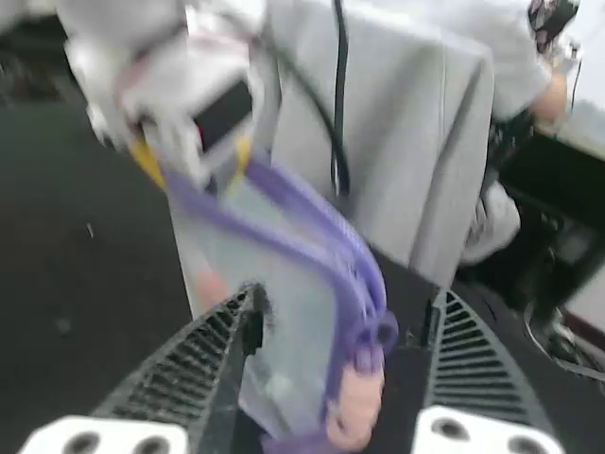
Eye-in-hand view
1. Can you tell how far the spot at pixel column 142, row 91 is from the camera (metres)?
0.177m
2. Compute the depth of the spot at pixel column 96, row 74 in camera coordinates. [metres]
0.192m
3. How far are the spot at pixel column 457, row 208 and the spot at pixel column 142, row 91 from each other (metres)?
0.589m
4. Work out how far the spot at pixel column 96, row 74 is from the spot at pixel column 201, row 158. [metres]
0.066m
